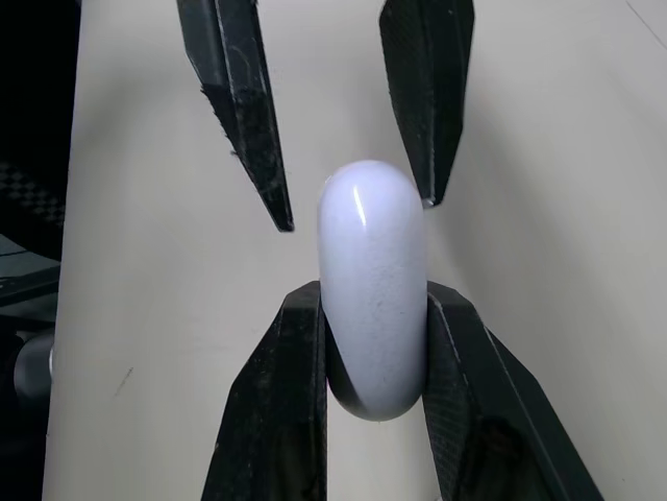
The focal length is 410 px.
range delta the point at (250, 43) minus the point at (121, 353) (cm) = -13.9
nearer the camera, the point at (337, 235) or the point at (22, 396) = point at (337, 235)
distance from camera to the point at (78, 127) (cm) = 29.1
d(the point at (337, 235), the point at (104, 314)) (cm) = 20.6
